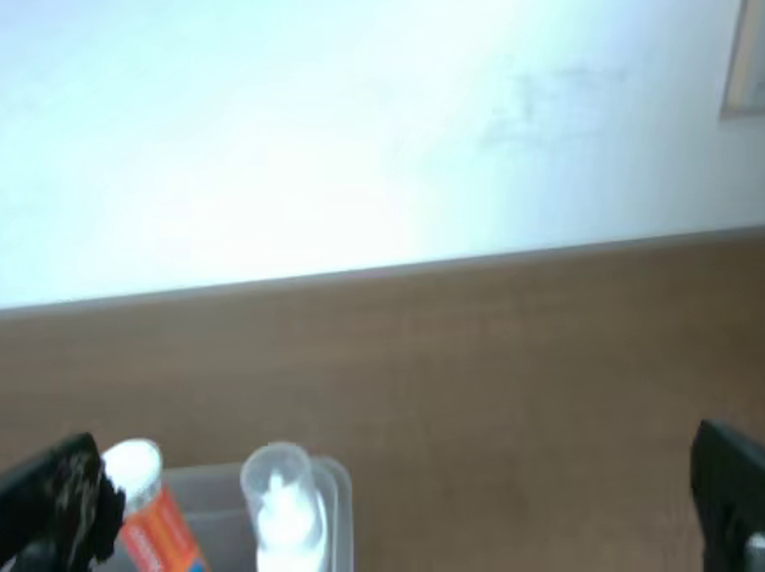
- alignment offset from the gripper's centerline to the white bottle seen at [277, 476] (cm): left 4, down 11
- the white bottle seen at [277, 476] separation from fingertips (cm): 16
